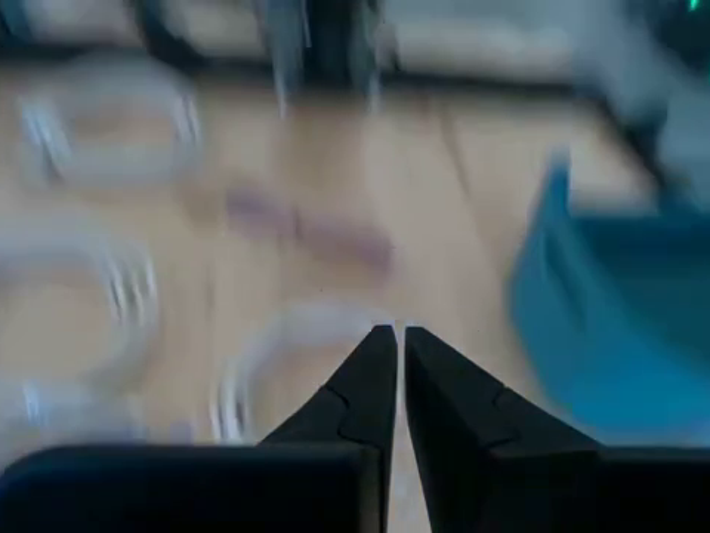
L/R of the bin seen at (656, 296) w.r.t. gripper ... Right.
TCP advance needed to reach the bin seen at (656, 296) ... 12.0 inches.
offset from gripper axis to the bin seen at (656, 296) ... 10.3 inches right, then 5.0 inches down.
